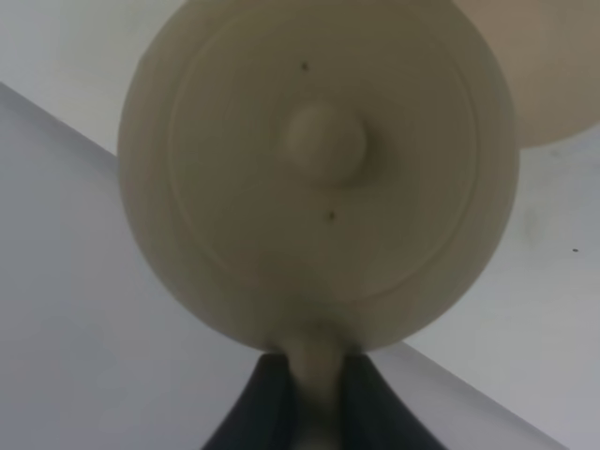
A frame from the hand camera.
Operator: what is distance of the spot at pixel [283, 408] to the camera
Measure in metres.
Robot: 0.096 metres
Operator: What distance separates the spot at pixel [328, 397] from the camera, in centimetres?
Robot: 10.4 centimetres
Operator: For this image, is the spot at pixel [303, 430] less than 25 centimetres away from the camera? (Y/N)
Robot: Y
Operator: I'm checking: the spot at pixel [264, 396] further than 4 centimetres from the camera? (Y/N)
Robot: Y
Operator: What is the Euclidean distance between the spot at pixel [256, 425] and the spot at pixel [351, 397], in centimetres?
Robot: 1.9 centimetres
